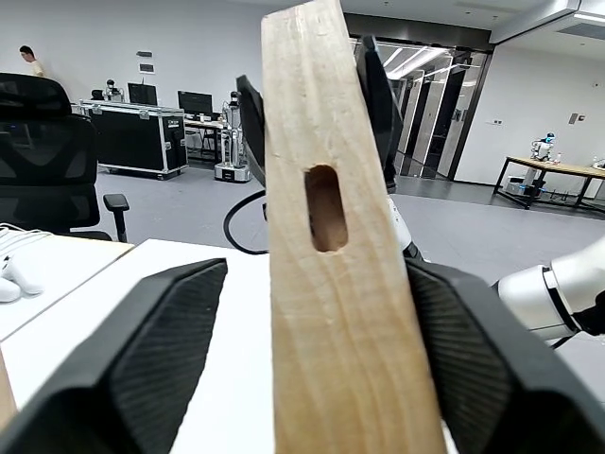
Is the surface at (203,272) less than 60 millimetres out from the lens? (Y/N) N.
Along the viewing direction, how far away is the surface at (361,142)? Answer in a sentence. Along the camera's viewing axis, the surface at (361,142) is 91 millimetres out.
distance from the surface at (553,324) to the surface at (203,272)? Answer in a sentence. The actual distance between the surface at (553,324) and the surface at (203,272) is close to 347 millimetres.
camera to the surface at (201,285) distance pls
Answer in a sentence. Looking through the camera, the surface at (201,285) is about 82 millimetres away.
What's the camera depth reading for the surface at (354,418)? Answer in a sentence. The range from the camera to the surface at (354,418) is 65 millimetres.
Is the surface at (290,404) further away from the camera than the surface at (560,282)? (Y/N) N.
